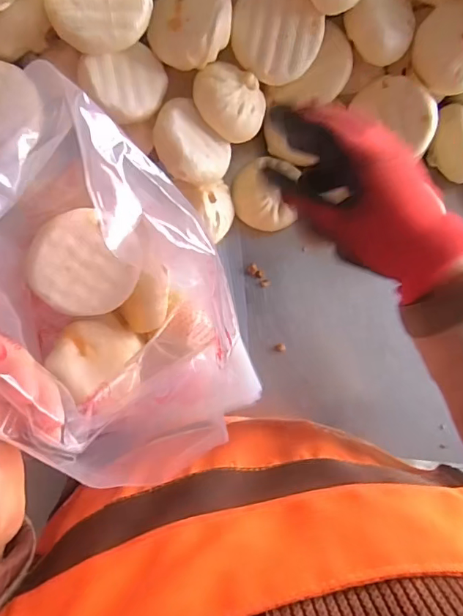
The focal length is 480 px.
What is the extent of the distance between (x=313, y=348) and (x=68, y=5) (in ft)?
1.22

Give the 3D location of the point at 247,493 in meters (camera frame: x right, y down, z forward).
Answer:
(0.007, 0.086, 0.224)

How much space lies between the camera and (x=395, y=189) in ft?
0.99

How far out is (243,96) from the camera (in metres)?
0.42

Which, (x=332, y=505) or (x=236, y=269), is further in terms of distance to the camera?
(x=236, y=269)

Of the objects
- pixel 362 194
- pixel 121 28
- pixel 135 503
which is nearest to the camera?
pixel 135 503

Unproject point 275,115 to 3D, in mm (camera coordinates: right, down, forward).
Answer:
(30, -136, 342)

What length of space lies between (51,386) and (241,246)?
302 millimetres

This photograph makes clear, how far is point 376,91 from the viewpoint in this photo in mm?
452

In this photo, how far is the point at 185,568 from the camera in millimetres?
184

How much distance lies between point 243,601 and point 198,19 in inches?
15.88

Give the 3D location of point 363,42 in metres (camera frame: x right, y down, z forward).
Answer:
(0.114, -0.232, 0.429)

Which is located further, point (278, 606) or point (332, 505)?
point (332, 505)

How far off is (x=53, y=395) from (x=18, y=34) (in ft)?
1.04

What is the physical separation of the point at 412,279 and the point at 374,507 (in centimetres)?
14.9

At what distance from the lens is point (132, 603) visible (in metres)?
0.17

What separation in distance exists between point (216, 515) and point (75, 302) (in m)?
0.18

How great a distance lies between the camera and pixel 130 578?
184 millimetres

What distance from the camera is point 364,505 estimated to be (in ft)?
0.67

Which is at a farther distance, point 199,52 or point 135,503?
point 199,52

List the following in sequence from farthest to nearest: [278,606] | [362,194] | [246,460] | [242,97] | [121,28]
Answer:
[242,97]
[121,28]
[362,194]
[246,460]
[278,606]

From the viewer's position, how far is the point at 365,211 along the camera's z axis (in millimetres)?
310

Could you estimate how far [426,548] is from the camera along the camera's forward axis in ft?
0.60
